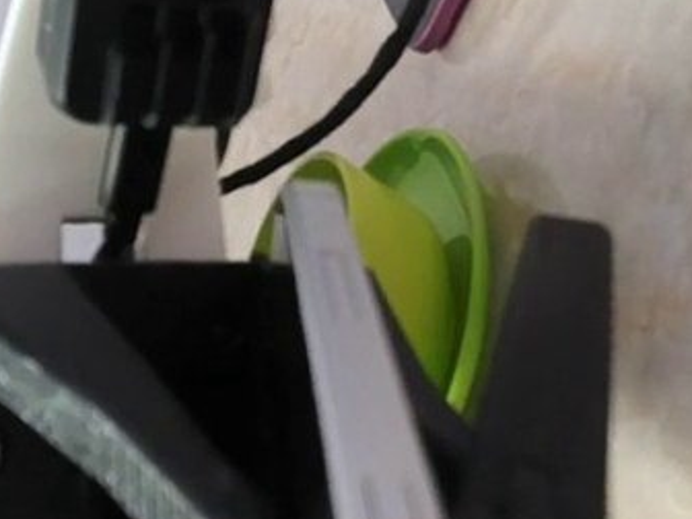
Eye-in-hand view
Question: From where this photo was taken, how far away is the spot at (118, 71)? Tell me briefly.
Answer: The estimated depth of the spot at (118, 71) from the camera is 16.4 centimeters.

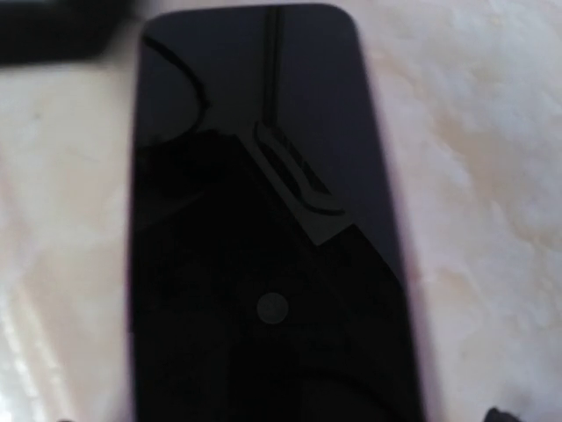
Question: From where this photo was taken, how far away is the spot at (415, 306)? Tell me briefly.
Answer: The estimated depth of the spot at (415, 306) from the camera is 11.6 centimeters.

